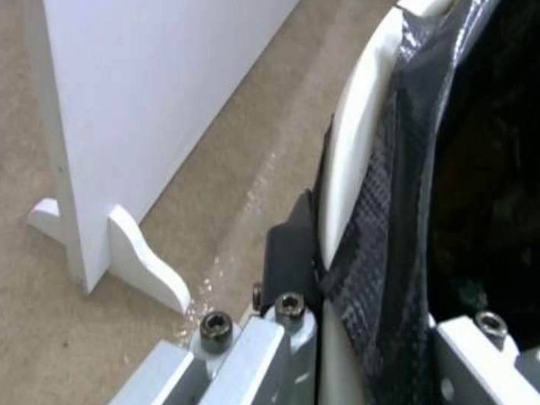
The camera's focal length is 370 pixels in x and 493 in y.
Tell me the distance from the viewpoint to the spot at pixel <102, 359>. Use centimetres. -> 53.1 cm
Checking: how far is the spot at pixel <314, 84> from my camera right now (centimetres)? -> 110.8 cm
Please verify whether the lens is less than 200 cm from the spot at pixel <263, 79>. Answer yes or no. -> yes
Is the spot at pixel <323, 26> at a shallower depth than the spot at pixel <300, 314>? Answer yes or no. -> no
